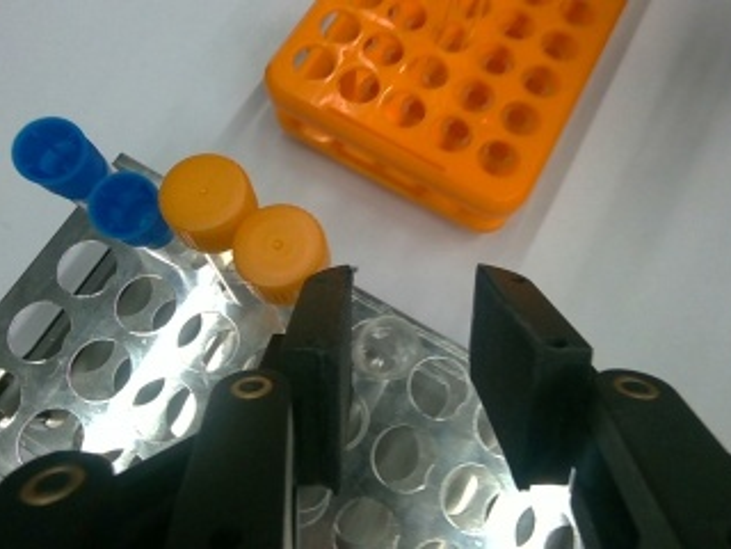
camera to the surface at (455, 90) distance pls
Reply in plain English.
From the viewpoint of this photo, the surface at (455, 90) is 21.6 cm away.
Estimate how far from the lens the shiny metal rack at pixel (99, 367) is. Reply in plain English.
Measured from the camera, the shiny metal rack at pixel (99, 367) is 15.2 cm away.
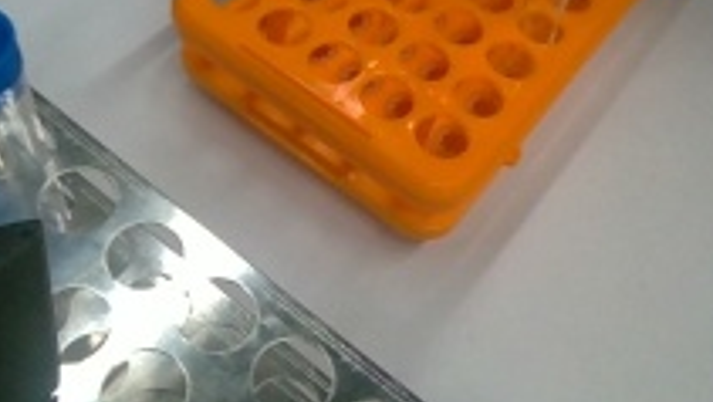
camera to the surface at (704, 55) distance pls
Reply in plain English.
From the viewpoint of this photo, the surface at (704, 55) is 34.5 cm away.
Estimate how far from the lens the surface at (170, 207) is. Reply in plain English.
Measured from the camera, the surface at (170, 207) is 18.6 cm away.
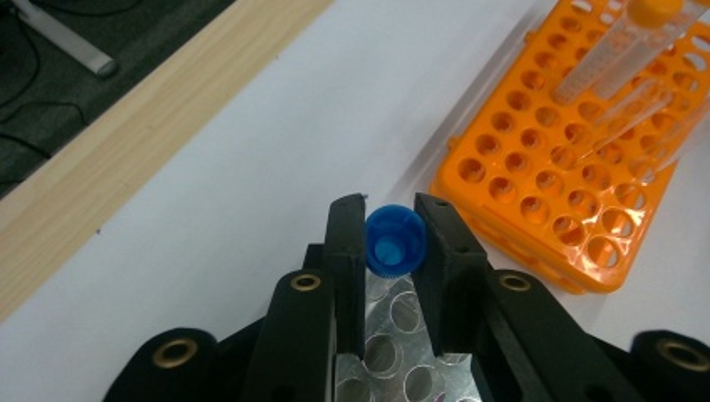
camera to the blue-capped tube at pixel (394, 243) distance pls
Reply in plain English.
From the viewpoint of this photo, the blue-capped tube at pixel (394, 243) is 9.6 cm away.
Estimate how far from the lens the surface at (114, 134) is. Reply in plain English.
Measured from the camera, the surface at (114, 134) is 31.6 cm away.
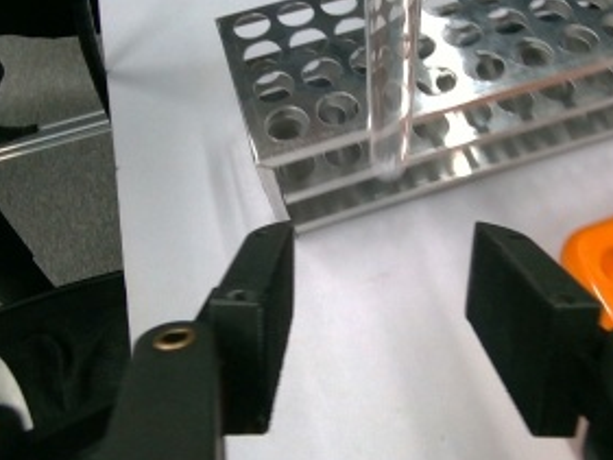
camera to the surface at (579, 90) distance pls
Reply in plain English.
From the viewpoint of this photo, the surface at (579, 90) is 23.1 cm away.
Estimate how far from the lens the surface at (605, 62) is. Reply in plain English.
Measured from the camera, the surface at (605, 62) is 20.3 cm away.
